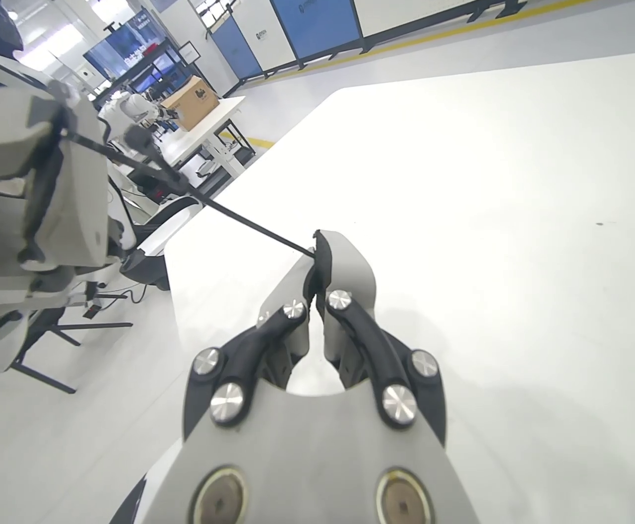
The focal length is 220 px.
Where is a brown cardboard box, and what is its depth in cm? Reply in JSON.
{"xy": [195, 98], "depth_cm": 157.1}
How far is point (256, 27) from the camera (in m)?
3.262
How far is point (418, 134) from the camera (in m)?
0.315
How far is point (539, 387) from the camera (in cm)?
13.6
